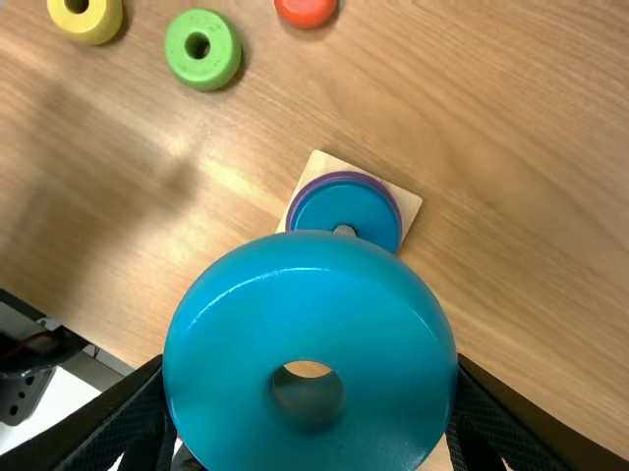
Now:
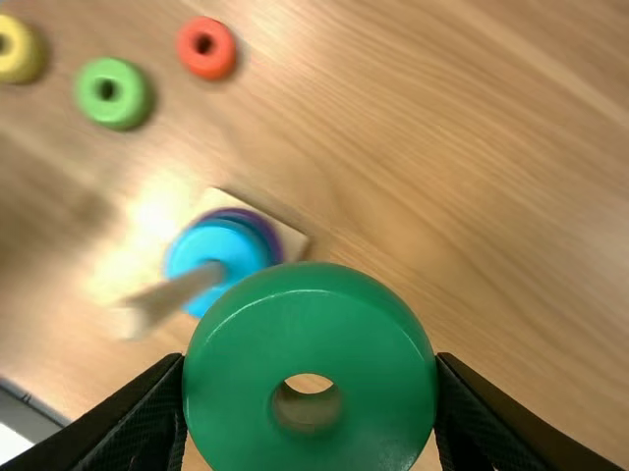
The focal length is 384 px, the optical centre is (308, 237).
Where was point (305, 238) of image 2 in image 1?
[418, 202]
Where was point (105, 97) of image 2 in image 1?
[197, 54]
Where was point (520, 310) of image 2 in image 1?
out of view
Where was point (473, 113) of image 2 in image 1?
[610, 50]
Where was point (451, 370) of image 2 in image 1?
on the gripper
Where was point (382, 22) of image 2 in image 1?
out of view
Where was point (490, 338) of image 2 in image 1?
[616, 303]
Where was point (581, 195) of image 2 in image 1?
out of view
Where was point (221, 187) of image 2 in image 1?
[321, 149]
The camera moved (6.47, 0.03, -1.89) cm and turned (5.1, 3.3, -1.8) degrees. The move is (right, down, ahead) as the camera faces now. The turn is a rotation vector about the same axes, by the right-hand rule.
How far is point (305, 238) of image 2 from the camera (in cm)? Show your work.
Match in image 1: (418, 202)
Lens distortion: small
Corrected for the turn = (418, 202) rotated by (-5.1, -3.3, 1.8) degrees = (395, 240)
Shift in x = 395 - 305 = 90 px
Pixels from centre = 395 - 308 = 87 px
Depth = (focal length * move right - pixels from centre * move ahead) / shift = (384 * 6.47 - 87 * (-1.89)) / 90 = (2484.48 - (-164.43)) / 90 = 2648.91 / 90 = 29.4 cm
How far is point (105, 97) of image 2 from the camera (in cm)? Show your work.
Match in image 1: (197, 54)
Lens distortion: small
Corrected for the turn = (197, 54) rotated by (-5.1, -3.3, 1.8) degrees = (183, 88)
Shift in x = 183 - 105 = 78 px
Pixels from centre = 183 - 308 = -125 px
Depth = (focal length * move right - pixels from centre * move ahead) / shift = (384 * 6.47 - (-125) * (-1.89)) / 78 = (2484.48 - 236.25) / 78 = 2248.23 / 78 = 28.8 cm
